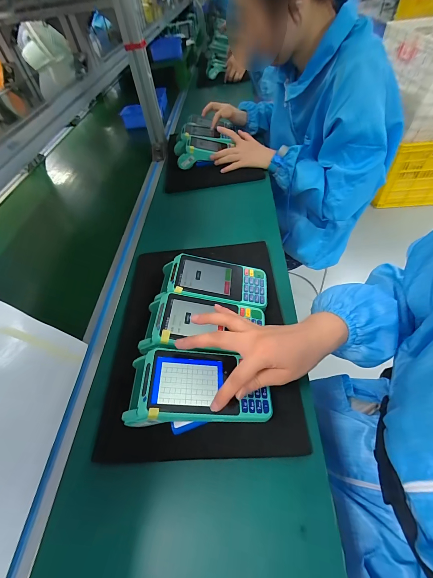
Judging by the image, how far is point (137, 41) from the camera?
1.852ft

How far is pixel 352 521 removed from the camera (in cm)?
30.4

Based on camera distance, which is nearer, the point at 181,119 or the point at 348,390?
the point at 348,390

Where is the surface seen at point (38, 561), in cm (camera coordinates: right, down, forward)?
(-18.8, 28.8, 27.9)

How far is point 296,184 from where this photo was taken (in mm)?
619

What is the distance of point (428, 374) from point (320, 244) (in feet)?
1.993

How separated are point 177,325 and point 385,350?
0.840 feet

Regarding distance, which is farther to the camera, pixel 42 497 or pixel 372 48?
pixel 372 48

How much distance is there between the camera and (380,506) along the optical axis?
1.003ft

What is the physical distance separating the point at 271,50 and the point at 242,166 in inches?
8.78

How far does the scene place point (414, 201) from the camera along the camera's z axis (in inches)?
61.57

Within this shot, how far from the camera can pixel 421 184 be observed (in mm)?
1462

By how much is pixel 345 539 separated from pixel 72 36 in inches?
38.27

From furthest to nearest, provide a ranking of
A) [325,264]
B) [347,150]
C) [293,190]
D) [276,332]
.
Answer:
[325,264] → [293,190] → [347,150] → [276,332]

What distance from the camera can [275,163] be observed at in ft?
2.068

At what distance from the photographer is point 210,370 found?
0.313 meters

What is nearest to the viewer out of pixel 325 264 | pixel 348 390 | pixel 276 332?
pixel 276 332

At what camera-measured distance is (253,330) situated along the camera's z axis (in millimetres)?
302

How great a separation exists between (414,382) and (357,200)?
0.492 m

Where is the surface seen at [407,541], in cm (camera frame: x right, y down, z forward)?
(20.0, 26.4, 27.9)

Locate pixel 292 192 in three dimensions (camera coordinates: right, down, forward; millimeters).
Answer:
(195, -249, 663)

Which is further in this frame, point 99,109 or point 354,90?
point 99,109

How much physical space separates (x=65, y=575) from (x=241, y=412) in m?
0.241
